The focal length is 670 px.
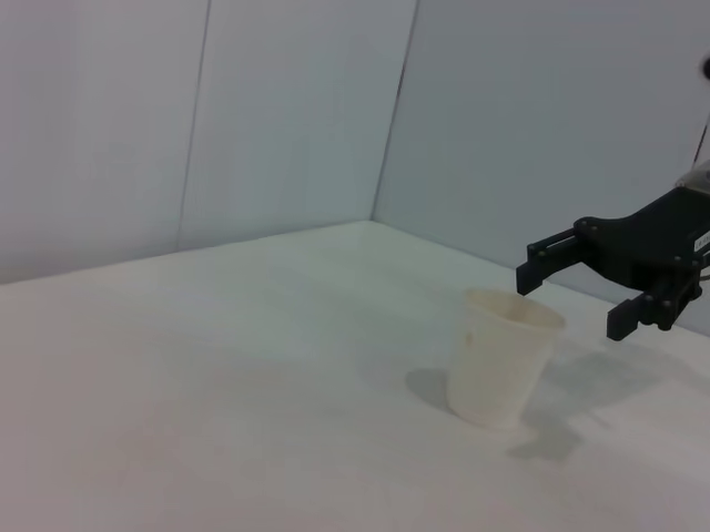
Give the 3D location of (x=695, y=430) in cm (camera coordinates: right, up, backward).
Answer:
(27.7, -12.9, -54.5)

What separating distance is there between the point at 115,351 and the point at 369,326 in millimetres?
224

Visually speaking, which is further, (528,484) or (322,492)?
(528,484)

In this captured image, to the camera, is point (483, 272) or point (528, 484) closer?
point (528, 484)

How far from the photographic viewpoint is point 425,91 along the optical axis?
917 mm

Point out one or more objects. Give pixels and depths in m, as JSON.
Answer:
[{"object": "cup", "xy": [499, 357], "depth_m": 0.437}]

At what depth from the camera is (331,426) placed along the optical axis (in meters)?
0.414

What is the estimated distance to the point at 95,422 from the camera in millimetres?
361

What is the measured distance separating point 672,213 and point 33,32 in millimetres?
450

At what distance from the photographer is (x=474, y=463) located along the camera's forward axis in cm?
41.3

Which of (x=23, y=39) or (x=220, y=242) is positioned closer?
(x=23, y=39)

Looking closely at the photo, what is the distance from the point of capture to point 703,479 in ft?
1.541

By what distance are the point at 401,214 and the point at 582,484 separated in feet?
1.914

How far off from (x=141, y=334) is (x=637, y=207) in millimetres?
604

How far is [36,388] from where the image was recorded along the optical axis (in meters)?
0.377

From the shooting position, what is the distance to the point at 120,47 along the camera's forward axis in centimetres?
53.3

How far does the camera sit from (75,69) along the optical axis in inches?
19.91

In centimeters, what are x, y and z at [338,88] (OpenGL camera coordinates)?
(-1.0, 21.6, -80.6)
